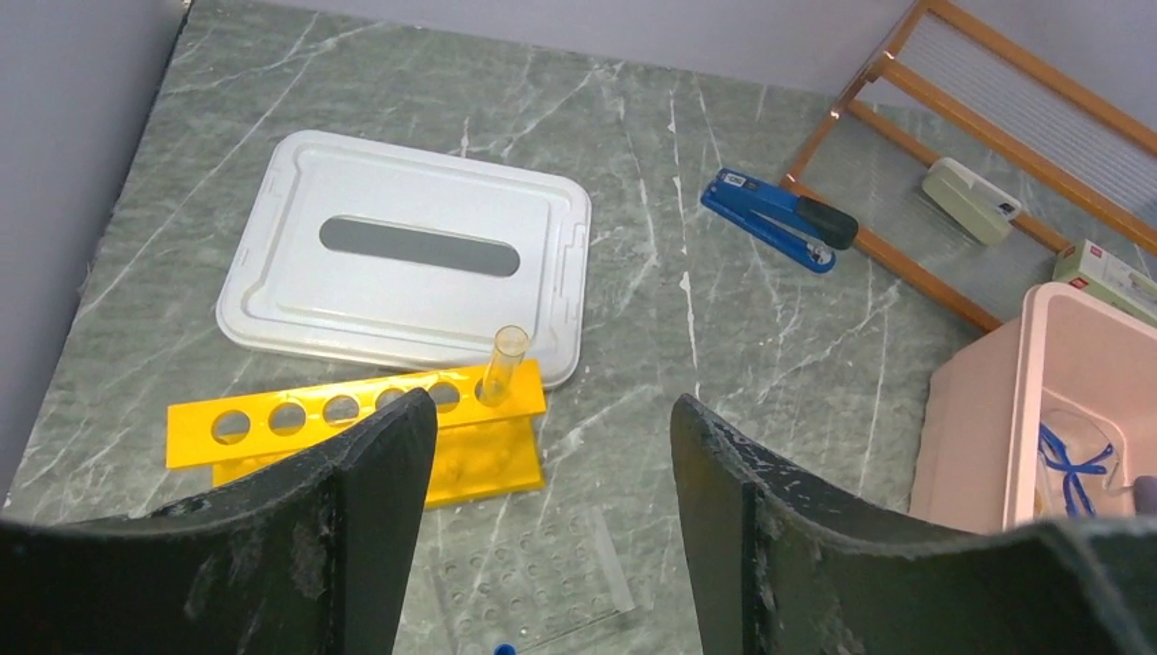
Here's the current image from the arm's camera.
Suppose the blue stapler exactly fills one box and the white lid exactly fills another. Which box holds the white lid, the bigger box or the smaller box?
The bigger box.
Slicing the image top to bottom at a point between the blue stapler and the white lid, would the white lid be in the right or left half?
Left.
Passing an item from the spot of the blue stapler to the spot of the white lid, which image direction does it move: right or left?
Left.
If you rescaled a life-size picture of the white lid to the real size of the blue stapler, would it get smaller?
Yes.
